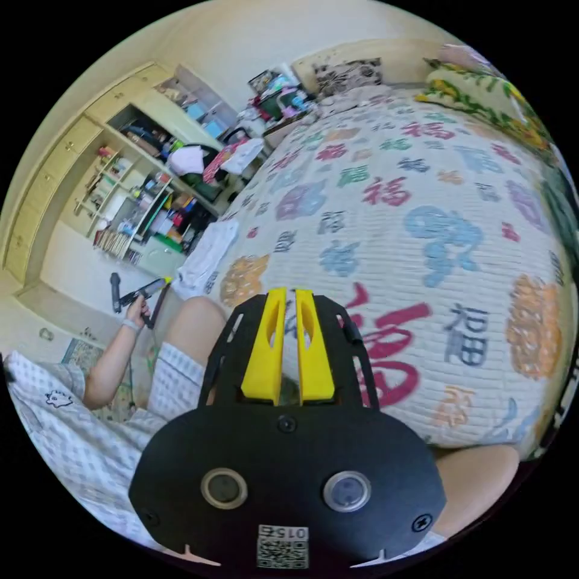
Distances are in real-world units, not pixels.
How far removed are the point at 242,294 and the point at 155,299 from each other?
8.625ft

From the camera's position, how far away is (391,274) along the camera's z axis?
0.766 feet

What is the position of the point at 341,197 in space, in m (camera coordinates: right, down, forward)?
(0.128, -0.233, 0.359)

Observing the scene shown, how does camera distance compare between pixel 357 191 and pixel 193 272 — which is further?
pixel 193 272

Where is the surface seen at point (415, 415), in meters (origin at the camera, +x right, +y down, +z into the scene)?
(0.161, 0.153, 0.144)

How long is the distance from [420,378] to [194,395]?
35.1 cm

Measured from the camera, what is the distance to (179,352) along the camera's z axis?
29.8 centimetres

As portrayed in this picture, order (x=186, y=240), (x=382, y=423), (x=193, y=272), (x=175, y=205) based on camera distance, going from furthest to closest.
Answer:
(x=186, y=240), (x=175, y=205), (x=193, y=272), (x=382, y=423)

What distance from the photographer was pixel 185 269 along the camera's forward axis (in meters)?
0.68

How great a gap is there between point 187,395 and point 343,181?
59.2cm

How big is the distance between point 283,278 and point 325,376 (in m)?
0.30

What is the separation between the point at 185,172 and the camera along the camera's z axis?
1.12 metres

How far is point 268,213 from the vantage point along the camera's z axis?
504 mm

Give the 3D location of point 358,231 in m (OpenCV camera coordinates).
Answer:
(0.135, -0.122, 0.299)

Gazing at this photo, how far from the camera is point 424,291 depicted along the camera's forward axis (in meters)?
0.19

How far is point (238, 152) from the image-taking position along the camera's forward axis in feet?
3.45

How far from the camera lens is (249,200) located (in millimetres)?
645

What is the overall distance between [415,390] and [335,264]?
0.24 metres

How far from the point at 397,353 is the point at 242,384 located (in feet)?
0.69

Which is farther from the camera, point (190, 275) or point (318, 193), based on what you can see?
point (190, 275)

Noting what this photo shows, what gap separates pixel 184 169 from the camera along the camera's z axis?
1085 mm

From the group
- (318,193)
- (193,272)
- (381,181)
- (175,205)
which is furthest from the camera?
(175,205)
